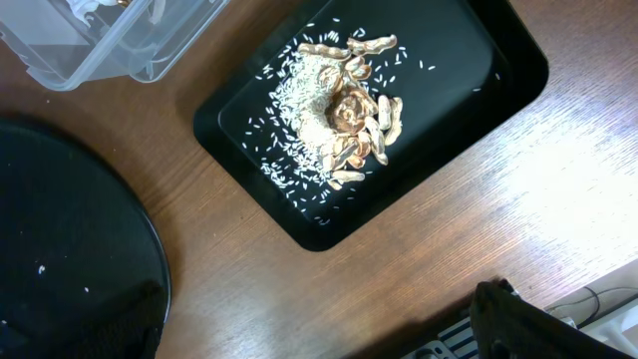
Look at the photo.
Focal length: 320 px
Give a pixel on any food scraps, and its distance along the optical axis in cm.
(x=339, y=100), 29.0 cm
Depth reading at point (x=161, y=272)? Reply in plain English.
Along the camera's viewing axis, point (x=161, y=272) is 40.3 cm out.
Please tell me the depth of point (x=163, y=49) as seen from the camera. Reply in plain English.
Seen from the camera, point (x=163, y=49) lies at a depth of 31.4 cm.
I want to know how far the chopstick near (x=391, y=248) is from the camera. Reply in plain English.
I can't answer that: there isn't a chopstick in the photo.
